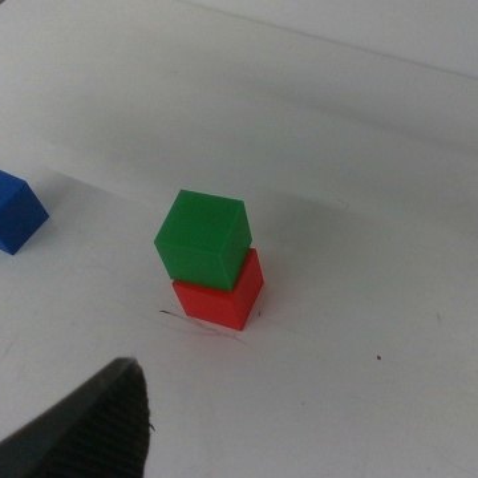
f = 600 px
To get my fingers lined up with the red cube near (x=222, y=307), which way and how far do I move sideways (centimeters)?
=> Maybe 6.3 cm to the left.
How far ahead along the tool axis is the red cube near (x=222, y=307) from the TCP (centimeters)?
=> About 31.1 cm, forward only.
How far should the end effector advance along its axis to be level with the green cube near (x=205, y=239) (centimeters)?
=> Something like 28.3 cm.
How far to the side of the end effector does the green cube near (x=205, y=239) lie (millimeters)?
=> Roughly 69 mm to the left.
